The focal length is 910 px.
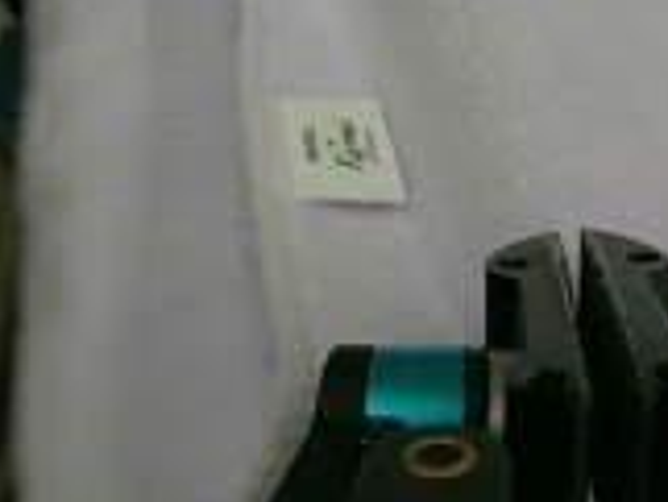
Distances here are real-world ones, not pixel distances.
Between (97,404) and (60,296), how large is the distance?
0.032 m

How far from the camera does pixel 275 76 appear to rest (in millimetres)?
223

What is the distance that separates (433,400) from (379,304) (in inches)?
3.83

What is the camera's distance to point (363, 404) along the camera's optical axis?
0.084 metres

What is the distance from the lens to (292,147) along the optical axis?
0.209 m

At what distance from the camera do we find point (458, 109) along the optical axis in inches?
7.93

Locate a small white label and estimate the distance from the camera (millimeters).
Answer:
[342,151], 205 millimeters

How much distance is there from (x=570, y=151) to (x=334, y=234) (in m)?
0.053

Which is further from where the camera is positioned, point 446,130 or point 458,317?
point 446,130

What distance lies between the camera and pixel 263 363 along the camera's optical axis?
0.621ft

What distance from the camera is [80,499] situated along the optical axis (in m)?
0.182

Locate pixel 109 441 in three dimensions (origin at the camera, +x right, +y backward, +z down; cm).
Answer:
(-4.4, -18.7, 3.8)

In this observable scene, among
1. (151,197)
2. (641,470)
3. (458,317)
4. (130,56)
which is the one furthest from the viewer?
(130,56)

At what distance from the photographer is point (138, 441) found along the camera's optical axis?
7.30 inches

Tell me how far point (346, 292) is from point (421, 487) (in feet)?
0.393

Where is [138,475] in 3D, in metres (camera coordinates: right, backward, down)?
(-0.037, -0.181, 0.043)

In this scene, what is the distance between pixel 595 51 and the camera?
204mm

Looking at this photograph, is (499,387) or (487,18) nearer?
(499,387)
